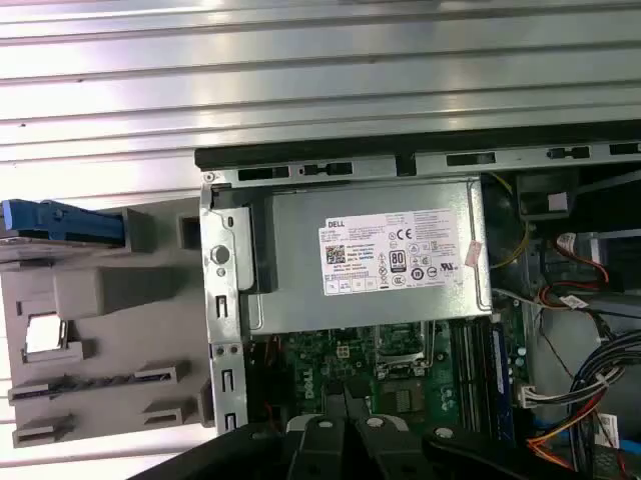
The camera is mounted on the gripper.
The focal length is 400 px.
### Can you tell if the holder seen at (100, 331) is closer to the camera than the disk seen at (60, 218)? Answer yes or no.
no

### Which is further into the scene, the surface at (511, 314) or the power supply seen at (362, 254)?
the surface at (511, 314)

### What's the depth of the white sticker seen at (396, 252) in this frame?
roughly 220 millimeters

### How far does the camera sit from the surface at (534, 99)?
roughly 393 millimeters

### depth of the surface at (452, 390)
roughly 357 millimeters

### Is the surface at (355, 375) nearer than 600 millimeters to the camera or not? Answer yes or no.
yes

